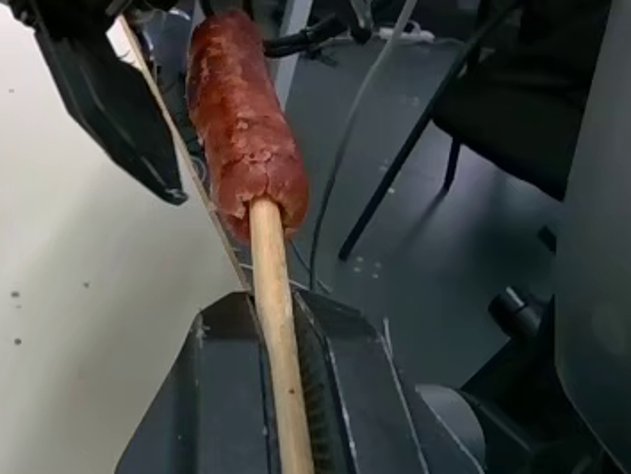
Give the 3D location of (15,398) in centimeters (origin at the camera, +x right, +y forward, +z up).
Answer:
(-12.9, 28.5, -7.0)

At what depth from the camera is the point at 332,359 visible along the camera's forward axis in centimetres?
7.4

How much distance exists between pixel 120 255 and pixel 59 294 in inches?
1.69

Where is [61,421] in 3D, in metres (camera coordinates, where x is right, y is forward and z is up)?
(-0.107, 0.282, -0.078)

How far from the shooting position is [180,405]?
0.068 metres

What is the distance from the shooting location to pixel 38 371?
0.980ft

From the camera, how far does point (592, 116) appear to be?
267mm

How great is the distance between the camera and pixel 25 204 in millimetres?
386

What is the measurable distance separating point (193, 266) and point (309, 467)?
0.312m

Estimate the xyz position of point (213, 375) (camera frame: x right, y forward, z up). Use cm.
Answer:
(-1.0, 7.0, -1.4)

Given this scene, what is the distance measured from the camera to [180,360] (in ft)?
0.241

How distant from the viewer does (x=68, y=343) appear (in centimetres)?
31.6

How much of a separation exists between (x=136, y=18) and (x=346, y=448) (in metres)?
0.184

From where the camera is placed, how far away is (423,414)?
70mm

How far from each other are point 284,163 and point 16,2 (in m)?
0.118

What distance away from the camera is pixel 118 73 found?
0.653 feet
